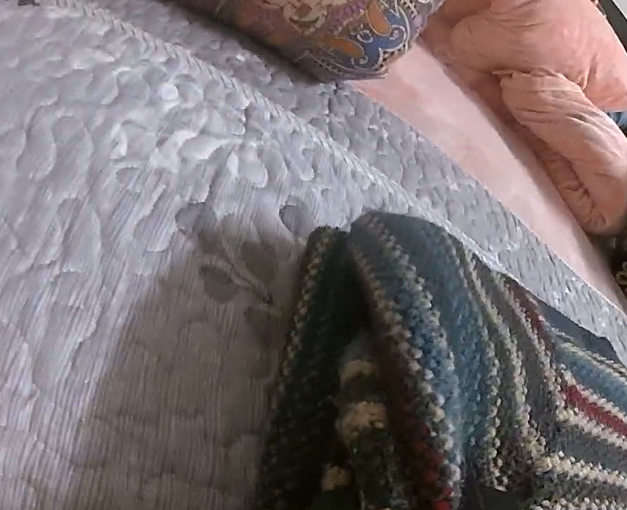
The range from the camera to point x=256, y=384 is sixteen centimetres.
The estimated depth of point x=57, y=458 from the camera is ten centimetres.
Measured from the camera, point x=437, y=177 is thirty-eight centimetres away.
